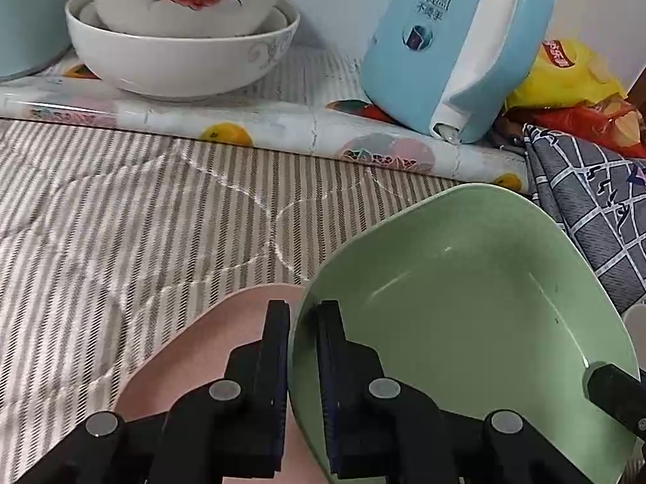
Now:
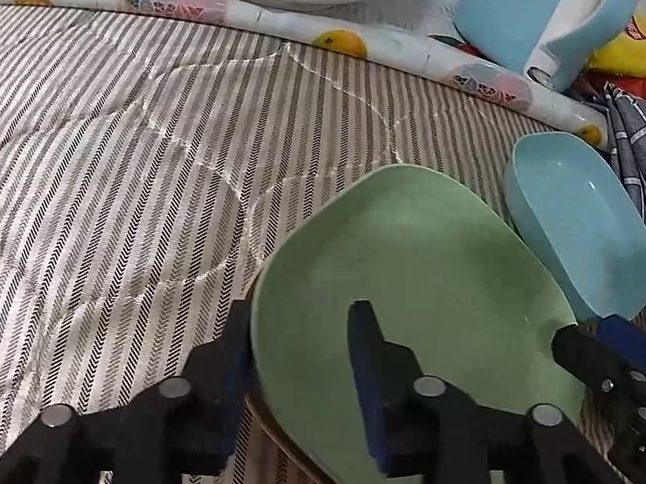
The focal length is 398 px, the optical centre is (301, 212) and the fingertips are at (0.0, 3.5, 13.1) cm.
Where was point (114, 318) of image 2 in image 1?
[29, 418]
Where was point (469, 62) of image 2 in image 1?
[363, 133]
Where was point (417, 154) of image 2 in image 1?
[298, 244]
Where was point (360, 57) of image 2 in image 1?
[248, 146]
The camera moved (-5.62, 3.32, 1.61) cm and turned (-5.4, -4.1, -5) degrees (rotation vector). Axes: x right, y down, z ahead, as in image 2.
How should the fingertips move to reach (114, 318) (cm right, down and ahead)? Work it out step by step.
Same point in image 1: (29, 418)
Lens distortion: too large to triangulate
Estimated depth ≈ 14.6 cm
Right of the camera ≈ -7.7 cm
Down from the camera ≈ 4.3 cm
From the fingertips = (right, down, depth) − fingertips = (-7.7, 4.3, 14.6) − (0.0, 3.5, 13.1) = (-7.7, 0.8, 1.5) cm
Between the fingers? no
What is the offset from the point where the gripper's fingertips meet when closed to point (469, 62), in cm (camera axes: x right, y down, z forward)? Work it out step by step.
Same point in image 1: (363, 133)
Lens distortion: too large to triangulate
Estimated depth ≈ 26.9 cm
Right of the camera ≈ 12.9 cm
Down from the camera ≈ -11.5 cm
From the fingertips = (right, down, depth) − fingertips = (12.9, -11.5, 26.9) − (0.0, 3.5, 13.1) = (12.9, -15.0, 13.8) cm
Between the fingers? no
